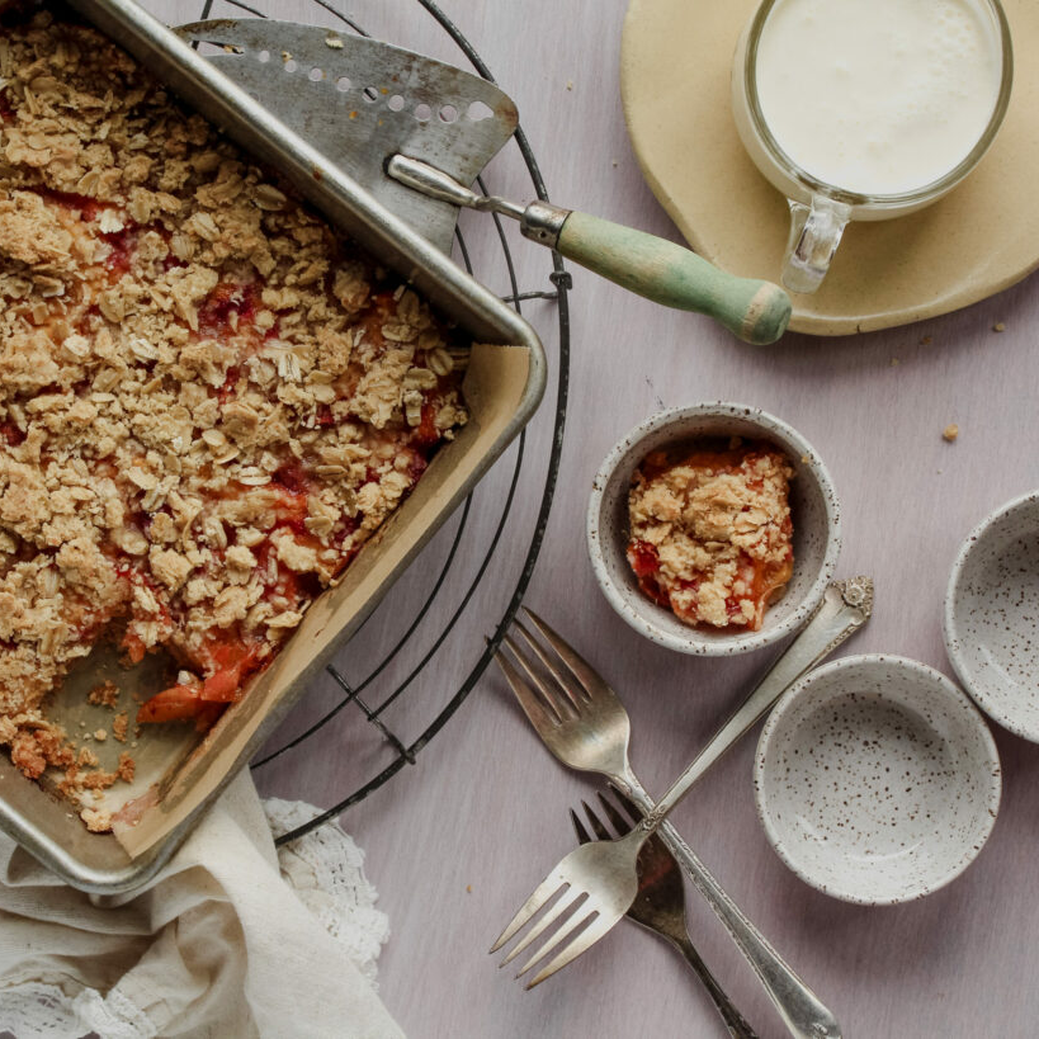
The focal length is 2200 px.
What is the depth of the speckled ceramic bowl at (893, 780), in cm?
74.6
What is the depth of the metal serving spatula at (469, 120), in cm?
71.2
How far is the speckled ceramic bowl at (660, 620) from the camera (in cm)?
72.6
